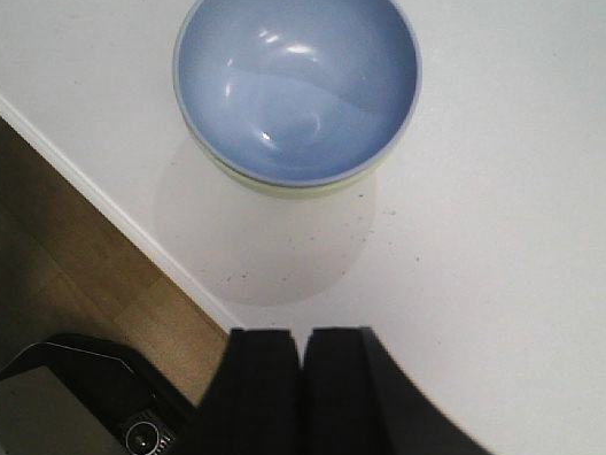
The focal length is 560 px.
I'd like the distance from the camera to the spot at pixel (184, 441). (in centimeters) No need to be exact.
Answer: Around 8 cm.
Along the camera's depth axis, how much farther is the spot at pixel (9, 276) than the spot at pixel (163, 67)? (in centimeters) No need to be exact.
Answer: 72 cm farther.
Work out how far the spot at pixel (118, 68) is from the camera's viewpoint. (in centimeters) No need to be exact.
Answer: Roughly 39 cm from the viewpoint.
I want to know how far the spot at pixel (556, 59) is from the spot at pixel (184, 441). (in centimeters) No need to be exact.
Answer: Approximately 41 cm.
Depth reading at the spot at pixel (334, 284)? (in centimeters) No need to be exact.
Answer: 34 cm.
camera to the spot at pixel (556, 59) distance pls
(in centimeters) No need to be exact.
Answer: 41 cm or so.
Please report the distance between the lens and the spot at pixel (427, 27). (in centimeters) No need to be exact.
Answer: 41 cm.
